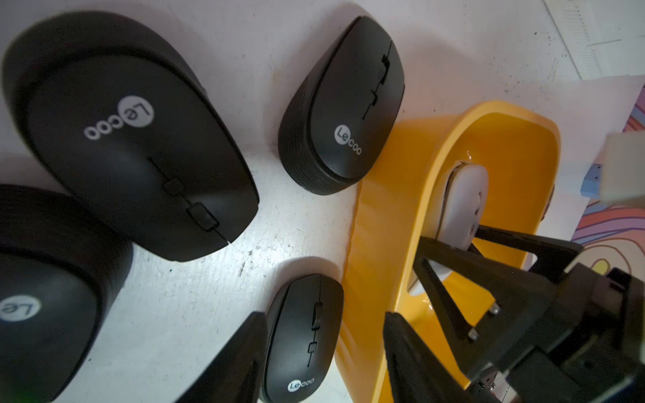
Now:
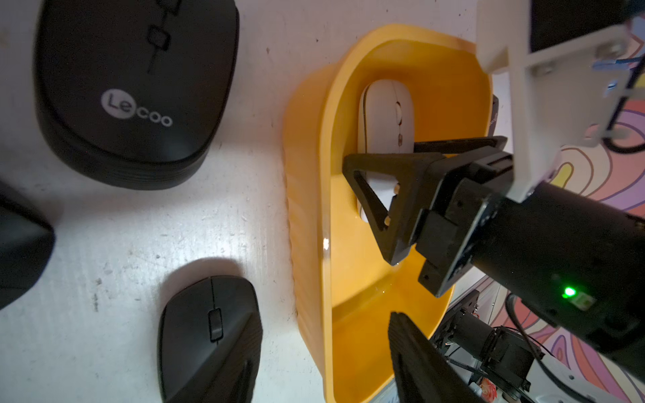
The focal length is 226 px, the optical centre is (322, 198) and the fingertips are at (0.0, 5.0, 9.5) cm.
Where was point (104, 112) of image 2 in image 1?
[333, 137]
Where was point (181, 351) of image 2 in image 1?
[289, 330]
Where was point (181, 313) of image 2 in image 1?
[296, 298]
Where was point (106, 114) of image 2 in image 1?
[334, 139]
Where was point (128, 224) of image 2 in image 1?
[283, 213]
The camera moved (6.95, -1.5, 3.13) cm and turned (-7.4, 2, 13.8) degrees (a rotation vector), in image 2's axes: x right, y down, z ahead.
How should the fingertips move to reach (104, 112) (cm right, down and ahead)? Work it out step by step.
Same point in image 1: (333, 137)
Lens distortion: small
Without the rotation = (333, 137) rotated by (7.4, -2, -13.8) degrees = (306, 105)
Parallax in x = 306 - 104 = 202 px
Pixels from centre = 306 - 322 = -16 px
Depth = (focal length · move right - pixels from centre · move ahead) / parallax = (226 · 6.95 - (-16) · 3.13) / 202 = (1570.7 - (-50.08)) / 202 = 1620.78 / 202 = 8.0 cm
Right of the camera ≈ -7.8 cm
Down from the camera ≈ -2.9 cm
Offset = (right, down, depth) - fingertips = (-7.8, -2.9, 8.0) - (0.0, 5.0, 9.5) = (-7.8, -7.9, -1.5) cm
Between the fingers? no
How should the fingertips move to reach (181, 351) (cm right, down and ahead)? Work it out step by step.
Same point in image 1: (289, 330)
Lens distortion: small
Without the rotation = (289, 330) rotated by (7.4, -2, -13.8) degrees = (311, 299)
Parallax in x = 311 - 181 = 130 px
Pixels from centre = 311 - 322 = -11 px
Depth = (focal length · move right - pixels from centre · move ahead) / parallax = (226 · 6.95 - (-11) · 3.13) / 130 = (1570.7 - (-34.43)) / 130 = 1605.13 / 130 = 12.3 cm
Right of the camera ≈ -7.7 cm
Down from the camera ≈ 7.9 cm
Offset = (right, down, depth) - fingertips = (-7.7, 7.9, 12.3) - (0.0, 5.0, 9.5) = (-7.7, 2.9, 2.8) cm
Between the fingers? no
